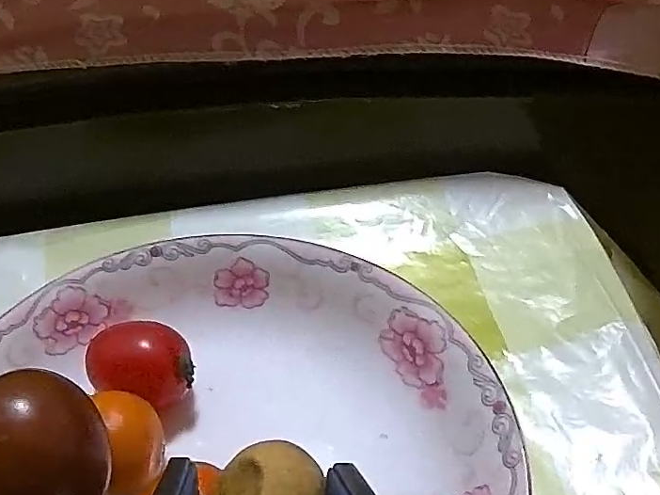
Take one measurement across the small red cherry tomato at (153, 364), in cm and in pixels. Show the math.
Real span ≈ 3.5 cm
Opposite edges: (89, 345), (193, 376)
Span in pixels = √((193 - 89)² + (376 - 345)²) = 109 px
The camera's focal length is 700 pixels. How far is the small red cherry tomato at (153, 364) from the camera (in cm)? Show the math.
Depth = focal length · real span / span in pixels = 700 · 3.5 / 109 = 22.5 cm
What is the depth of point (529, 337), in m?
0.234
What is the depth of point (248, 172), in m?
0.289
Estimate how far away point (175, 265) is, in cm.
24.1
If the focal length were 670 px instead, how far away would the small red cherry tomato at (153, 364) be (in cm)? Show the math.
Depth = focal length · real span / span in pixels = 670 · 3.5 / 109 = 21.5 cm
